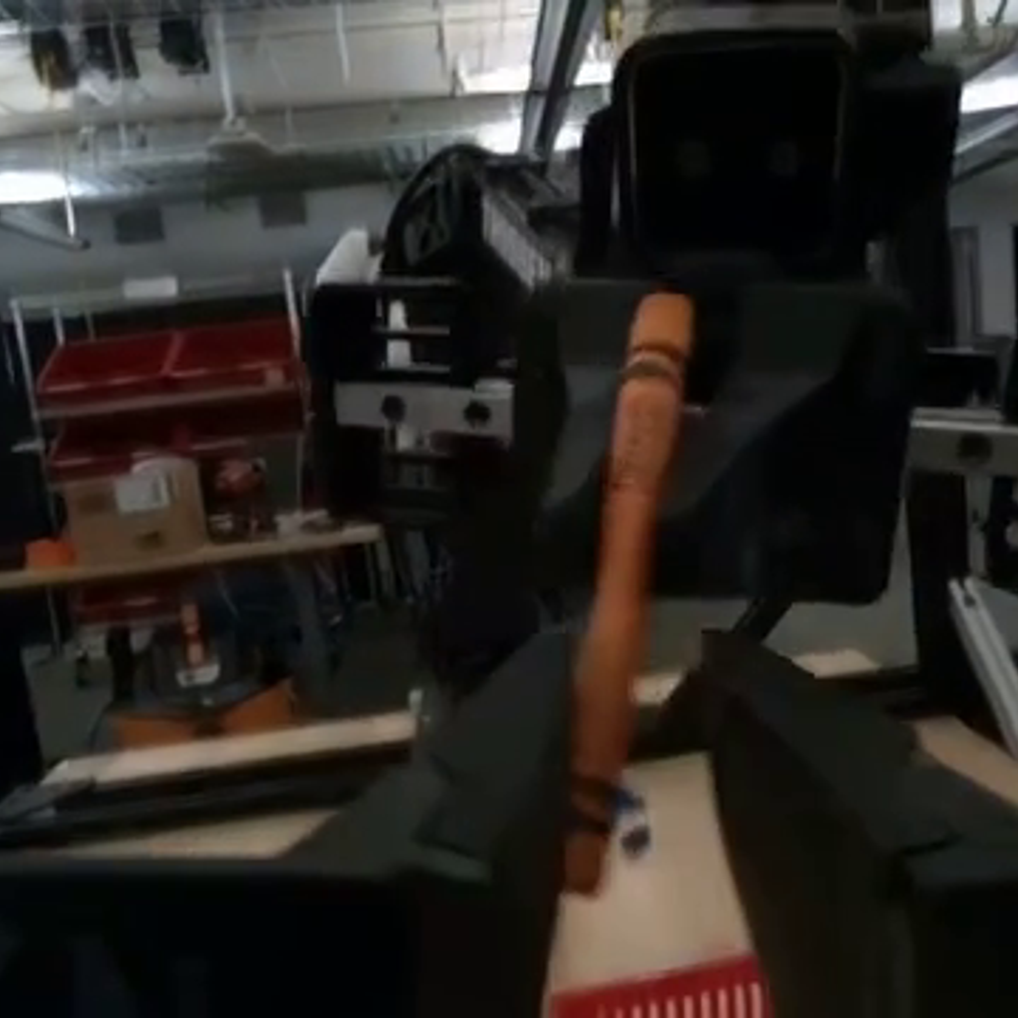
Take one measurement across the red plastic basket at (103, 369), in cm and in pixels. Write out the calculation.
Real span ≈ 50.0 cm
Edges: (40, 378), (169, 361)
Apparent span = √((169 - 40)² + (378 - 361)²) = 130 px
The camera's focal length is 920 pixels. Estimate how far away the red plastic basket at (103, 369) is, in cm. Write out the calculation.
Depth = focal length × real span / apparent span = 920 × 50.0 / 130 = 353.8 cm
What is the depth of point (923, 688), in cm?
73.5
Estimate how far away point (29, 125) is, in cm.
411.7
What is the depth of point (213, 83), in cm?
414.7
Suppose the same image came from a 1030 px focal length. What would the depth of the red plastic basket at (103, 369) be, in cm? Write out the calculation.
Depth = focal length × real span / apparent span = 1030 × 50.0 / 130 = 396.2 cm
